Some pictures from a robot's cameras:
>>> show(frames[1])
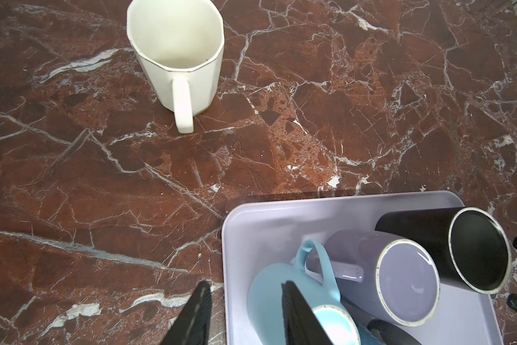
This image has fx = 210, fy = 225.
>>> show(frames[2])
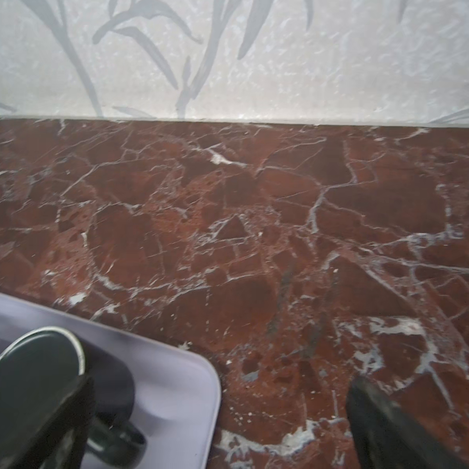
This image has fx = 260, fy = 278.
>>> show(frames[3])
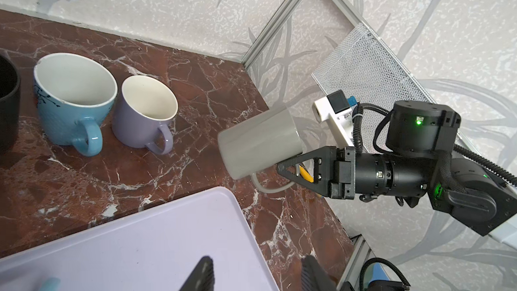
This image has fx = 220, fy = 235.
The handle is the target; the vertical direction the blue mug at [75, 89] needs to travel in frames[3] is down.
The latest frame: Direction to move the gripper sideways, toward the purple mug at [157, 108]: left.
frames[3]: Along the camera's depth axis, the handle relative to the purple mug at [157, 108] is closer.
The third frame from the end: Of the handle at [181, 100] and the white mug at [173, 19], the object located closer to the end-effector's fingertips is the handle.
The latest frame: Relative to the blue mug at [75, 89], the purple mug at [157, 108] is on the right in the image.
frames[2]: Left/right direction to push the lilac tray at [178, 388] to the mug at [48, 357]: left.
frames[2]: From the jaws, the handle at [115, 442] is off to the left as seen in the photo.
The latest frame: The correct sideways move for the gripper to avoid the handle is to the right.
